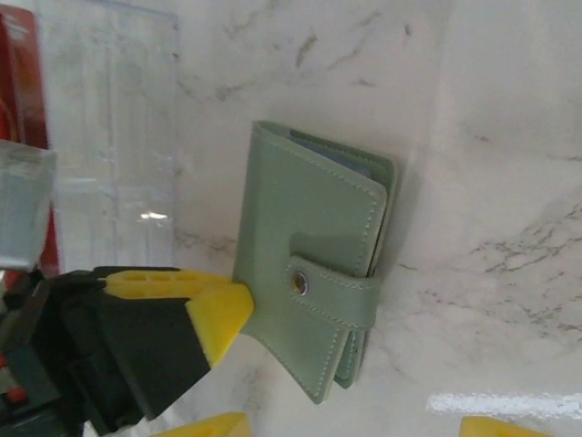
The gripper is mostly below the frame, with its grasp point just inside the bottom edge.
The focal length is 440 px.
(1) The wallet @ [320, 195], left or right of the fingertips, and how much?
Solution: My estimate is 14mm left.
(2) From the hand camera, give the wallet @ [320, 195]'s vertical offset from the gripper centerline.
Solution: Nudge it 27mm up.
(3) Determine the axial distance between the fingertips and the wallet @ [320, 195].
Solution: Around 94mm to go.
